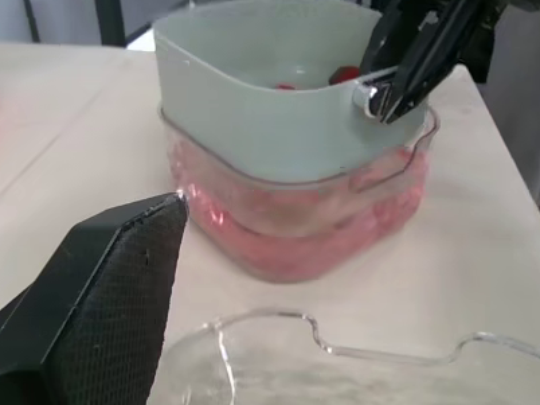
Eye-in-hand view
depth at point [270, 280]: 32.0 cm.
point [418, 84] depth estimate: 25.5 cm.
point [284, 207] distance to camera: 28.8 cm.
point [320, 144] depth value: 27.1 cm.
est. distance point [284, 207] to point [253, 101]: 6.2 cm.
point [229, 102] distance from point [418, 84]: 9.6 cm.
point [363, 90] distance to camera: 25.5 cm.
